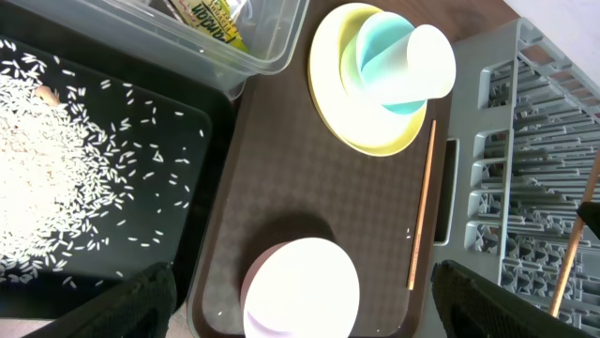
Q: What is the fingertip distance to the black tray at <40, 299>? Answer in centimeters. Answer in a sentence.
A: Measured at the fingertips, my distance to the black tray at <40, 299> is 22.8 centimeters.
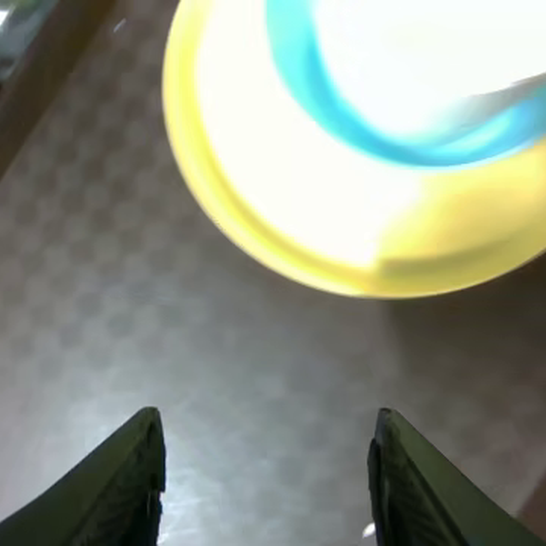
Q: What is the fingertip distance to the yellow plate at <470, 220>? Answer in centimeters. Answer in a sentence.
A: Measured at the fingertips, my distance to the yellow plate at <470, 220> is 14.3 centimeters.
